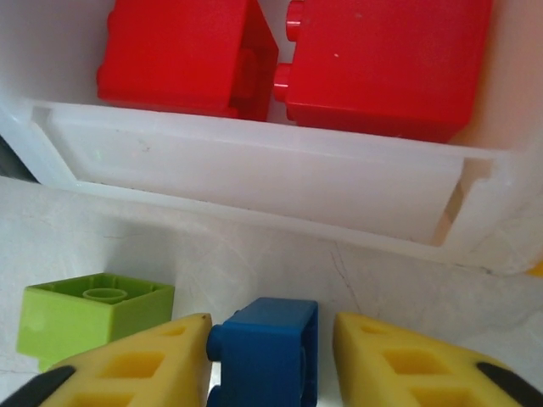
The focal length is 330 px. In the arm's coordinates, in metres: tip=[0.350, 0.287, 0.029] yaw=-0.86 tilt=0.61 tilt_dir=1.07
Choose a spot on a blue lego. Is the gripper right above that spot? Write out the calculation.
Blue lego: at (271, 356)
Spot straight below the gripper: (272, 330)
Error right in the image ≈ 0.004 m
Error up in the image ≈ 0.000 m
Image right, in the arm's axes = (cos(yaw), sin(yaw)) = (cos(-0.86), sin(-0.86)) = (0.652, -0.758)
Image up, in the arm's axes = (-sin(yaw), cos(yaw)) = (0.758, 0.652)
Move = error right × image right + error up × image up = 0.004 × (0.652, -0.758) + 0.000 × (0.758, 0.652) = (0.003, -0.003) m
New position = tip + move = (0.350, 0.287) + (0.003, -0.003) = (0.353, 0.284) m
Distance to move = √(0.003² + (-0.003)²) = 0.004 m
Lined up (within 0.02 m)? 0.004 < 0.02, so yes
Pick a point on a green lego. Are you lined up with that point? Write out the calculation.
Green lego: at (88, 318)
Spot straight below the gripper: (272, 330)
Error right in the image ≈ -0.048 m
Error up in the image ≈ 0.004 m
Image right, in the arm's axes = (cos(yaw), sin(yaw)) = (cos(-0.86), sin(-0.86)) = (0.652, -0.758)
Image up, in the arm's axes = (-sin(yaw), cos(yaw)) = (0.758, 0.652)
Move = error right × image right + error up × image up = -0.048 × (0.652, -0.758) + 0.004 × (0.758, 0.652) = (-0.028, 0.039) m
New position = tip + move = (0.350, 0.287) + (-0.028, 0.039) = (0.322, 0.326) m
Distance to move = √((-0.028)² + 0.039²) = 0.048 m
Lined up (within 0.02 m)? 0.048 ≥ 0.02, so no
